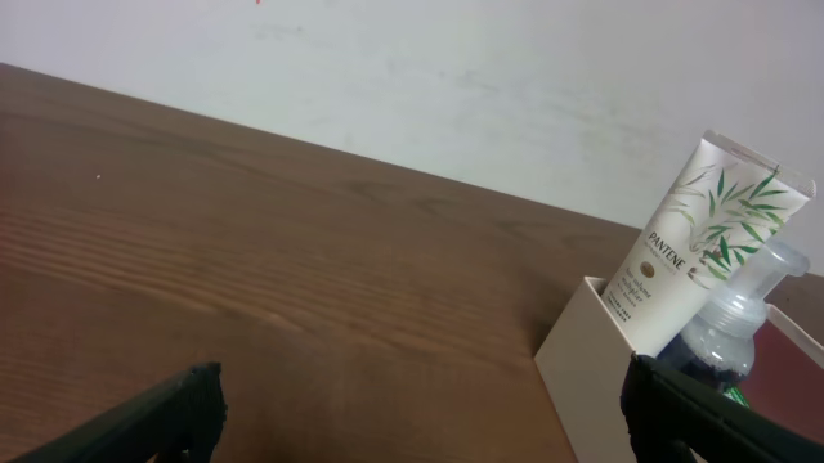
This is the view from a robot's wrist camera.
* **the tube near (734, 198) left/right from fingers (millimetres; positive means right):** 171
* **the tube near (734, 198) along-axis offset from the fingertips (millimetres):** 136
